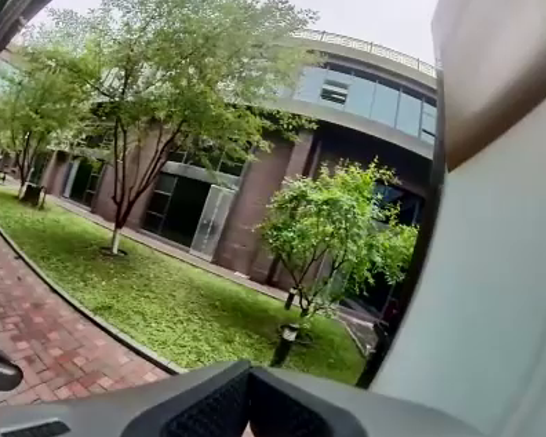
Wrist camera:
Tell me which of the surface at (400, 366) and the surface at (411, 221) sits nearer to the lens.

surface at (400, 366)

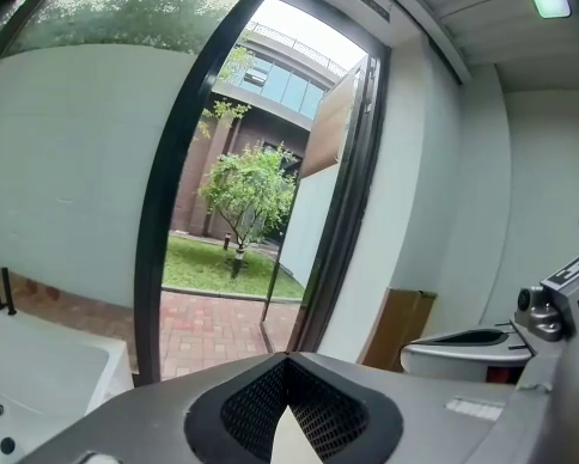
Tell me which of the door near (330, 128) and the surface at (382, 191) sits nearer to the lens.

surface at (382, 191)

